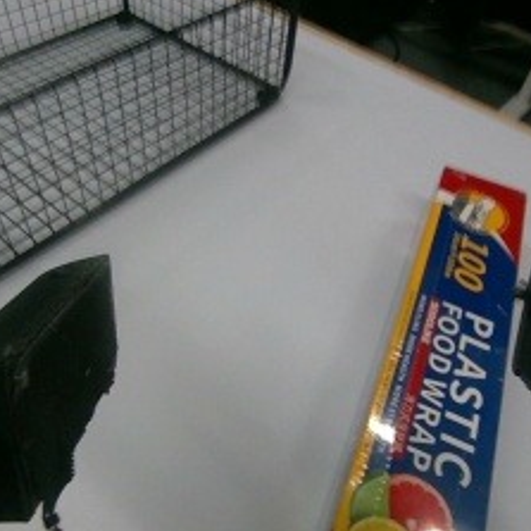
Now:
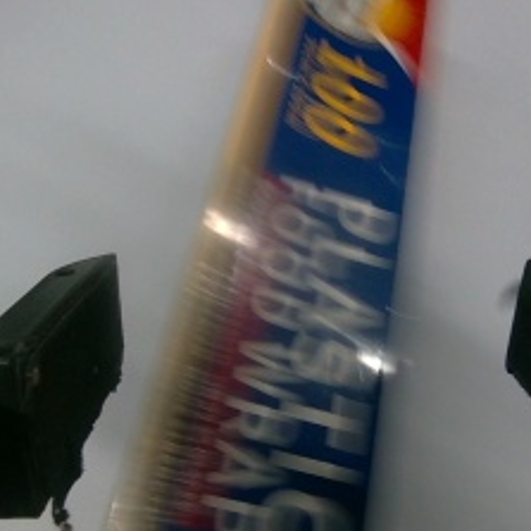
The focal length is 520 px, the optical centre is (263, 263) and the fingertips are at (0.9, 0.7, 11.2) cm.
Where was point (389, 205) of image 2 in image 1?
[503, 325]
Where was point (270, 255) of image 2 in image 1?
[437, 340]
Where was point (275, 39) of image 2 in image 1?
[437, 231]
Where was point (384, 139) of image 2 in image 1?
[499, 289]
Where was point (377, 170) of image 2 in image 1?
[496, 306]
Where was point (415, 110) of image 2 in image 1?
[516, 275]
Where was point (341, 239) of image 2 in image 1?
[476, 337]
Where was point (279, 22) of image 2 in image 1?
[440, 224]
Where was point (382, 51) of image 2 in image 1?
[495, 241]
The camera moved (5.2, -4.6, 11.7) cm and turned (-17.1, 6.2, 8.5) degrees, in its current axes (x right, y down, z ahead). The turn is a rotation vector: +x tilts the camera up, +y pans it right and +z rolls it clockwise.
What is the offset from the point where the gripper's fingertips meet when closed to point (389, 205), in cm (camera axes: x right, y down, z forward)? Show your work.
In image 1: (503, 325)
Lens distortion: small
Without the rotation = (503, 325) rotated by (17.1, -6.2, -8.5) degrees = (436, 138)
Disparity in y = 138 − 205 = -67 px
Pixels from centre = 138 − 263 = -125 px
Depth = (focal length × move down − pixels from centre × move ahead) / disparity = (520 × (-4.6) − (-125) × 11.7) / (-67) = (-2392 − (-1462.5)) / (-67) = -929.5 / (-67) = 13.9 cm
Right of the camera = (x − centre x) × depth / focal length = (389 − 263) × 13.9 / 520 = 3.4 cm
Down from the camera = (y − centre y) × depth / focal length = (205 − 263) × 13.9 / 520 = -1.6 cm
Offset = (right, down, depth) − fingertips = (3.4, -1.6, 13.9) − (0.9, 0.7, 11.2) = (2.5, -2.3, 2.7) cm
If I closed now, would that point be between the fingertips? no
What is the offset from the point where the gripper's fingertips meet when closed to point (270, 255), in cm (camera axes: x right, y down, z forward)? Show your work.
In image 1: (437, 340)
Lens distortion: small
Without the rotation = (437, 340) rotated by (17.1, -6.2, -8.5) degrees = (375, 162)
Disparity in x = 375 − 270 = 105 px
Pixels from centre = 375 − 263 = 112 px
Depth = (focal length × move right − pixels from centre × move ahead) / disparity = (520 × 5.2 − 112 × 11.7) / 105 = (2704 − 1310.4) / 105 = 1393.6 / 105 = 13.3 cm
Right of the camera = (x − centre x) × depth / focal length = (270 − 263) × 13.3 / 520 = 0.2 cm
Down from the camera = (y − centre y) × depth / focal length = (255 − 263) × 13.3 / 520 = -0.2 cm
Offset = (right, down, depth) − fingertips = (0.2, -0.2, 13.3) − (0.9, 0.7, 11.2) = (-0.7, -0.9, 2.1) cm
If I closed now, would that point be between the fingertips? no
